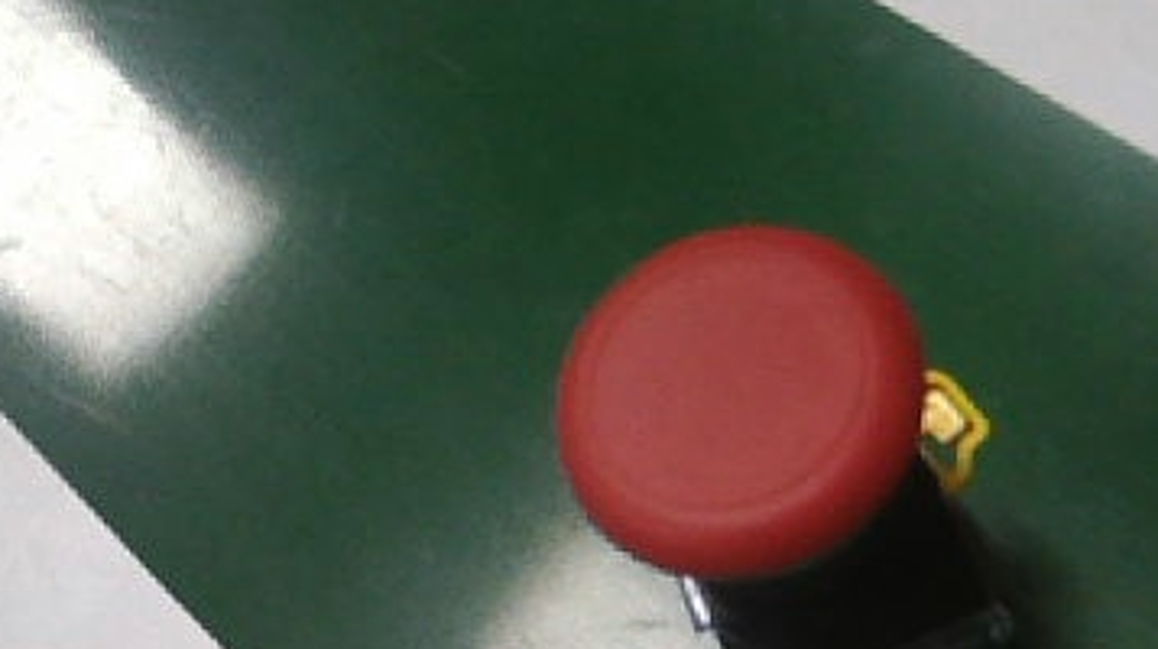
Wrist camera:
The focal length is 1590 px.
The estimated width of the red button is 1.4 inches.
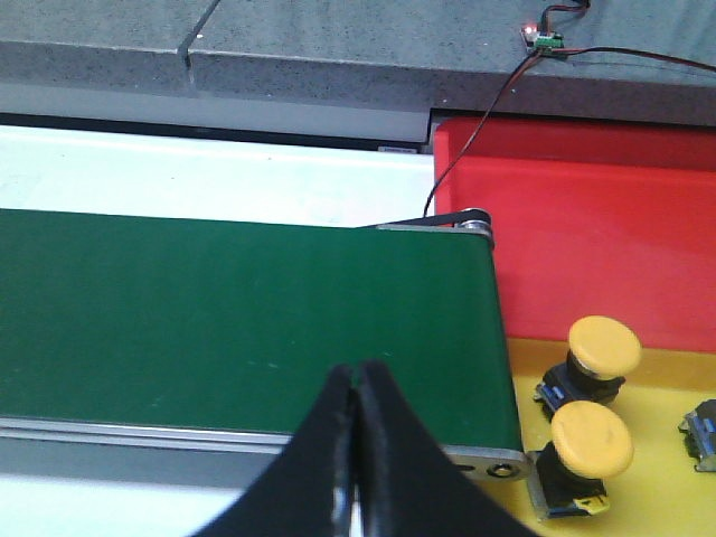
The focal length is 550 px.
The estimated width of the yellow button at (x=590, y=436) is 1.4 inches.
